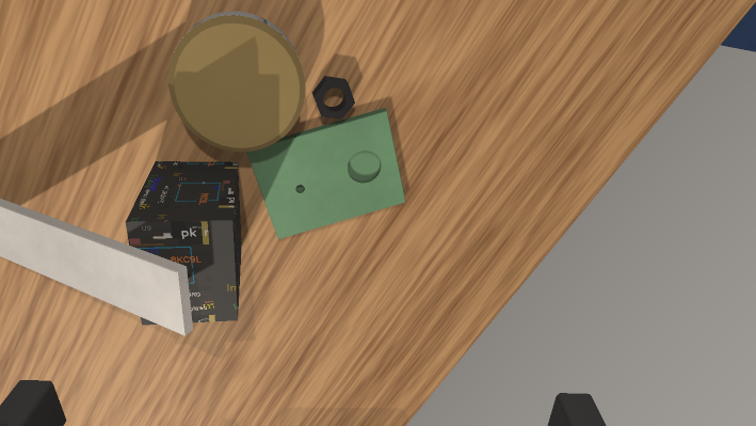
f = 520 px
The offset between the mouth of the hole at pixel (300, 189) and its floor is 5 mm.
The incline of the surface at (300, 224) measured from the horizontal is 0 deg.
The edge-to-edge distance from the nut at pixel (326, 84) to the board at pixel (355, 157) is 5 mm.
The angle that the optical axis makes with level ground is 62 deg.
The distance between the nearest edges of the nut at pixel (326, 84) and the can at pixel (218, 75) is 8 mm.
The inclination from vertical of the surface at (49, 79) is 90 deg.
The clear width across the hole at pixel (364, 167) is 26 mm.
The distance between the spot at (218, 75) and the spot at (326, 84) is 74 mm.
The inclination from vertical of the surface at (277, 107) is 90 deg.
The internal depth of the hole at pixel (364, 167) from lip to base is 5 mm.
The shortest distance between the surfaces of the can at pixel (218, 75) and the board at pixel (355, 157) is 6 mm.
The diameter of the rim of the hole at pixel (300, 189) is 7 mm.
